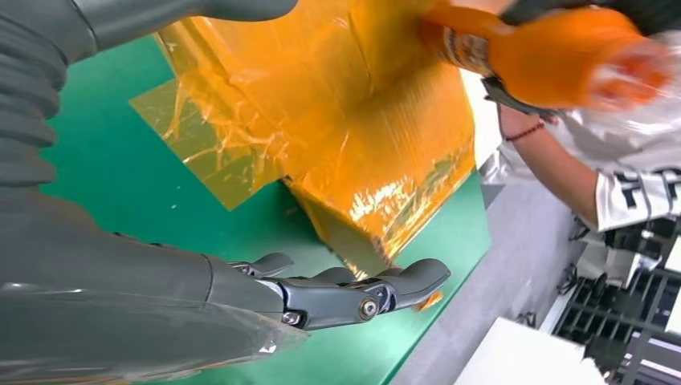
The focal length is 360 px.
(1) Distance of pixel (136, 108) from the lens in inches?
Solution: approximately 8.8 inches
